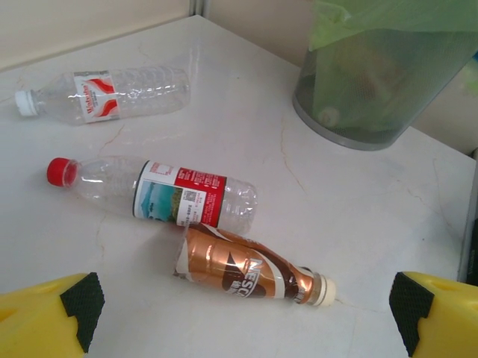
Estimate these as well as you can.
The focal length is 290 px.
Input: Moving the white-capped bottle located at (x=104, y=95) so it sits at the brown bottle located at (x=246, y=268): farther from the camera, or closer to the camera?
Output: closer
Input: The white-capped bottle located at (x=104, y=95) wider than 4 inches? Write 1 for yes and 0 for no.
Output: 0
Input: in the photo, does the white-capped bottle located at (x=104, y=95) have to go down or up to get to the brown bottle located at (x=246, y=268)?
Output: down
Input: Taking the white-capped bottle located at (x=104, y=95) as the fixed target, in which direction, right or left, must the brown bottle located at (x=246, y=268) travel within the frame?
Output: left
Input: The red-capped bottle located at (x=165, y=195): which way does the brown bottle located at (x=246, y=268) have to move to get there, right or left?
Output: left
Input: With respect to the image's vertical axis, is the red-capped bottle located at (x=165, y=195) displaced down or up from the brown bottle located at (x=246, y=268)?
Output: up
